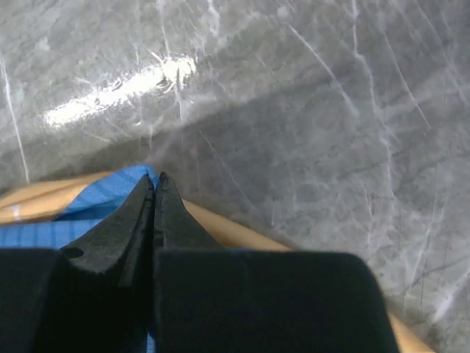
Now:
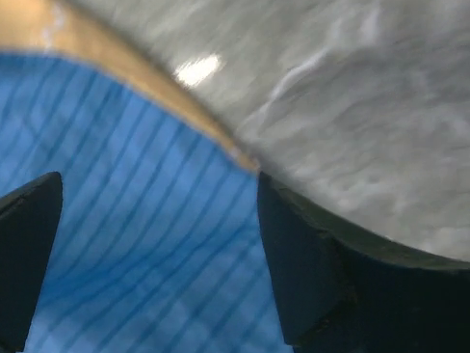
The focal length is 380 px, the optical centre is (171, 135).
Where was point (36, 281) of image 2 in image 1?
on the gripper
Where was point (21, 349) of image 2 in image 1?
on the gripper
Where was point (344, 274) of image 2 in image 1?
on the gripper
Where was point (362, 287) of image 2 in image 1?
on the gripper
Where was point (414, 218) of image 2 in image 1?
out of view
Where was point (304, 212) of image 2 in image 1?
on the gripper
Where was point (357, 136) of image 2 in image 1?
out of view
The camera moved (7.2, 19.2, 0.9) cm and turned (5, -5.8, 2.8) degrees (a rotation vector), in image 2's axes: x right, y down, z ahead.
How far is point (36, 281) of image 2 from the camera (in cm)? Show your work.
Same point in image 1: it moves with the camera, so can't triangulate
Estimated depth ≈ 12.3 cm
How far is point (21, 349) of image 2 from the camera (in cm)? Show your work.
Same point in image 1: it moves with the camera, so can't triangulate
Estimated depth ≈ 11.3 cm
